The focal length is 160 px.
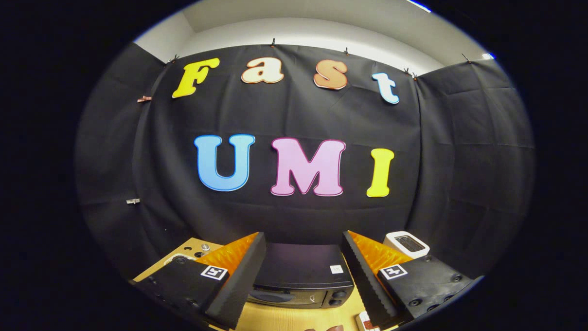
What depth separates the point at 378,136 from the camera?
0.774 metres

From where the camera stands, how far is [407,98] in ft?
2.625

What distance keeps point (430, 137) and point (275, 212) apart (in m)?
1.089

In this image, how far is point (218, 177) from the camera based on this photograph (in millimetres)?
725

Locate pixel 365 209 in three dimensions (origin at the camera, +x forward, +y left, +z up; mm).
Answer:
(761, -383, -270)

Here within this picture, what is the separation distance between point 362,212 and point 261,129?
2.331ft

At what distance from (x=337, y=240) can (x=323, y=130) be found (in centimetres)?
66.7

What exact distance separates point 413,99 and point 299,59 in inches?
32.94

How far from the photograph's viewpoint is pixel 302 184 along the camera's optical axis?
0.744m

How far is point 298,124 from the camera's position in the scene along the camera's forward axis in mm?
749

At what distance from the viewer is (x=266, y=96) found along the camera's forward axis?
739 millimetres

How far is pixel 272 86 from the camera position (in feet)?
2.428

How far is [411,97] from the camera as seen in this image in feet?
2.625

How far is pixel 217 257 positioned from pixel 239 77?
3.086 feet

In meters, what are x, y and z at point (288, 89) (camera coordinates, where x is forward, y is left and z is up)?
(0.745, 0.034, 0.456)

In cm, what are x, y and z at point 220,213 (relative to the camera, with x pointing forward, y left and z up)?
(72.8, 38.7, -28.0)

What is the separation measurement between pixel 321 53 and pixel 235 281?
45.23 inches

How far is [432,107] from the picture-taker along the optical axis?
27.98 inches
